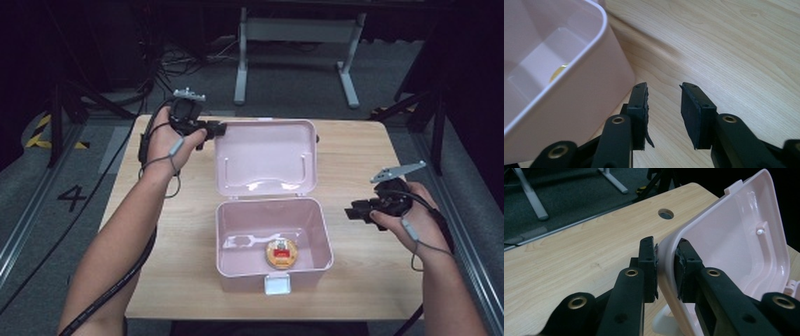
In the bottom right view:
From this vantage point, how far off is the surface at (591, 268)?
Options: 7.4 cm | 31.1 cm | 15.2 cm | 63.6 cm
31.1 cm
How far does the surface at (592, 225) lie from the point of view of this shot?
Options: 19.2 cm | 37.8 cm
37.8 cm
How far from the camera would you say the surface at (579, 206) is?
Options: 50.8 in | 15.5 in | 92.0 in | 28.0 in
50.8 in
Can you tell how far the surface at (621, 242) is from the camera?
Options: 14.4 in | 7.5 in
14.4 in
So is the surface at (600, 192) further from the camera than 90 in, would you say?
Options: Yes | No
No
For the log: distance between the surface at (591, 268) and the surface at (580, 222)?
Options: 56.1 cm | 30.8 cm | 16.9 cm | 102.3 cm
102.3 cm
